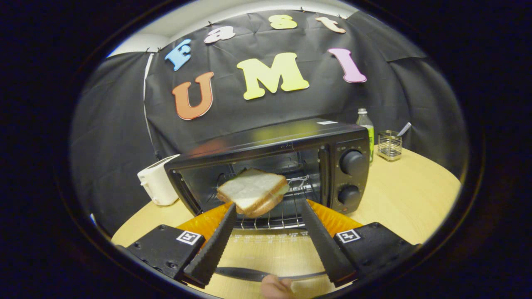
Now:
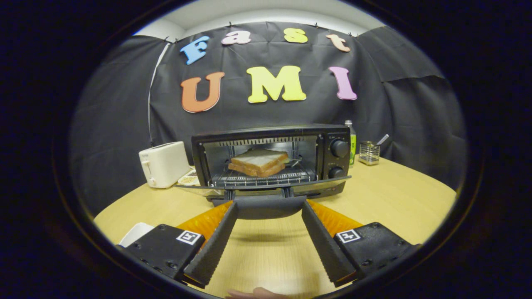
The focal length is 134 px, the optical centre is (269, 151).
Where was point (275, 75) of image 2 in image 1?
[269, 66]
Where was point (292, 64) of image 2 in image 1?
[286, 51]
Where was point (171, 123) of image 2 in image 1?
[170, 134]
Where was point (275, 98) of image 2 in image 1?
[273, 90]
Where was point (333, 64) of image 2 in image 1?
[331, 46]
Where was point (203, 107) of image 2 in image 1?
[199, 112]
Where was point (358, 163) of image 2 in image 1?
[377, 159]
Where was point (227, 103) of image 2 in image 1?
[223, 104]
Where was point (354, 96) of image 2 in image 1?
[363, 78]
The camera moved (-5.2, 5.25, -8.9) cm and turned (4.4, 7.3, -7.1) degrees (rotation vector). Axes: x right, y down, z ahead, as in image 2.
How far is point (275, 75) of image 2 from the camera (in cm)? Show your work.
Same point in image 1: (269, 66)
Lens distortion: too large to triangulate
Depth by eye ≈ 72.6 cm
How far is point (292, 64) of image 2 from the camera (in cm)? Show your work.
Same point in image 1: (286, 51)
Lens distortion: too large to triangulate
Depth by eye ≈ 71.2 cm
